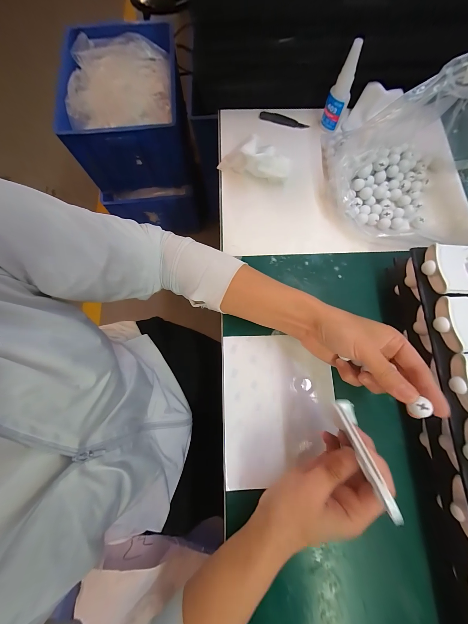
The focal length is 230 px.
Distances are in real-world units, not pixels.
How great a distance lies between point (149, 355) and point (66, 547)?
10.19 inches

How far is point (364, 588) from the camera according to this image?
24.8 centimetres

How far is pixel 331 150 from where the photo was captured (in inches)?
14.74

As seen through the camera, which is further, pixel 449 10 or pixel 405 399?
pixel 449 10

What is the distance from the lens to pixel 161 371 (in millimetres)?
416

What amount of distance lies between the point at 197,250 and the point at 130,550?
1096 mm

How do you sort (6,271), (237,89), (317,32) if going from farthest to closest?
1. (237,89)
2. (317,32)
3. (6,271)

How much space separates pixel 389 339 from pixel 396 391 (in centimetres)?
5.2

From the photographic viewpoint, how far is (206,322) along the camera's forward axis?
0.517 m

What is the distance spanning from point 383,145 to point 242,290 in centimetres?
33.1

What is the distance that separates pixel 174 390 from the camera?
0.415 meters

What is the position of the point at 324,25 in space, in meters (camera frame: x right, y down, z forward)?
(0.121, -0.383, 0.315)

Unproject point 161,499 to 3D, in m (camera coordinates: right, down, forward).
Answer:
(-0.114, 0.297, 0.373)

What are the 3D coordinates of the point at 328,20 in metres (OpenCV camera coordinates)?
(0.124, -0.385, 0.310)

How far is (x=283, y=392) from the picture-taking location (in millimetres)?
291

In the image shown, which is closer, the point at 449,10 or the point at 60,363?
the point at 60,363

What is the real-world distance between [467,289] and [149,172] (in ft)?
3.532

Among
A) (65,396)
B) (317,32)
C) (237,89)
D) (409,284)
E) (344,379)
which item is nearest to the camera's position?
(65,396)

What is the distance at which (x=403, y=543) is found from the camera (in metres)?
0.265

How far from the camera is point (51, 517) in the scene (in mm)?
175

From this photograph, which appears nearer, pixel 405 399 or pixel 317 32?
pixel 405 399

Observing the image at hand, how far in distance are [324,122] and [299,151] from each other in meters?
0.072

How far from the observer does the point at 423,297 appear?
0.880 ft
